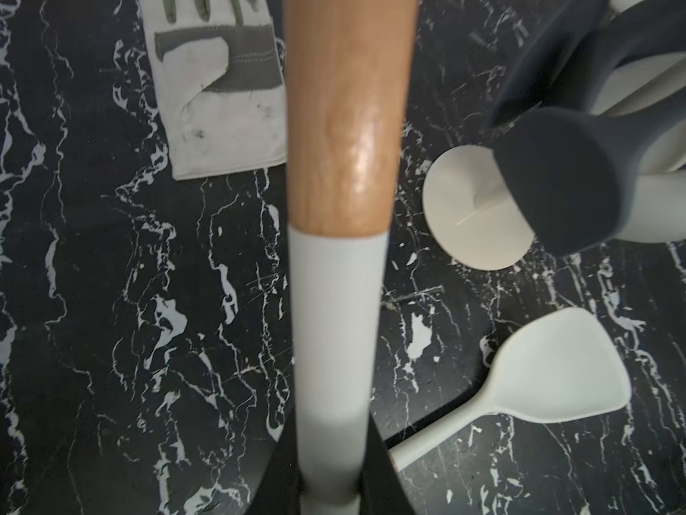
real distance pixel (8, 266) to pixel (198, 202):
15.9 cm
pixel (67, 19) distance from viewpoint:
28.6 cm
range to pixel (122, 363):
24.2 cm
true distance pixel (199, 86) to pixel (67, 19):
15.4 cm
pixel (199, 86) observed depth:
28.9 cm
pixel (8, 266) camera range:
23.6 cm
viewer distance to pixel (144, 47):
29.3 cm
